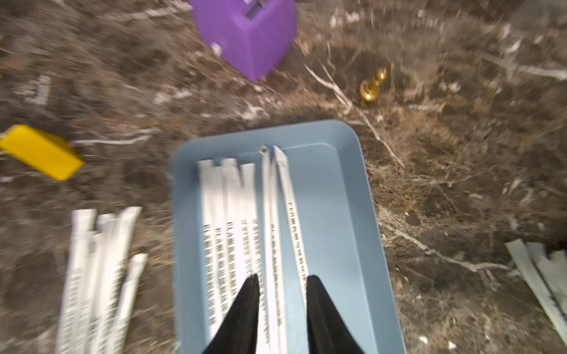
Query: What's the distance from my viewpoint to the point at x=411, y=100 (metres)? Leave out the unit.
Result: 0.253
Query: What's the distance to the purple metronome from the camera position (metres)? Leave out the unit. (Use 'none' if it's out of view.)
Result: 0.197
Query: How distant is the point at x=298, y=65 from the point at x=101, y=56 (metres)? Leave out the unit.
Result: 0.259
